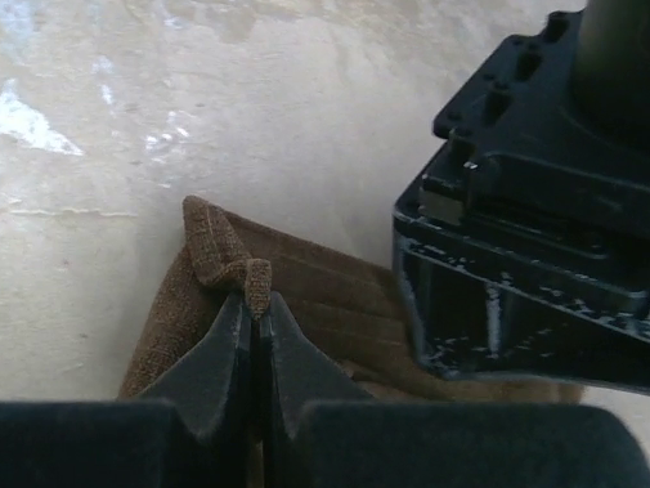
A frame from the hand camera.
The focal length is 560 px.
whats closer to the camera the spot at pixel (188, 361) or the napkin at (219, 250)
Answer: Going with the spot at pixel (188, 361).
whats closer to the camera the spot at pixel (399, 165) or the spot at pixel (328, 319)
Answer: Going with the spot at pixel (328, 319).
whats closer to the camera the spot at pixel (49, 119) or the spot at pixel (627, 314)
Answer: Going with the spot at pixel (627, 314).
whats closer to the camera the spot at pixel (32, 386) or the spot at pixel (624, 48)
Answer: Going with the spot at pixel (624, 48).
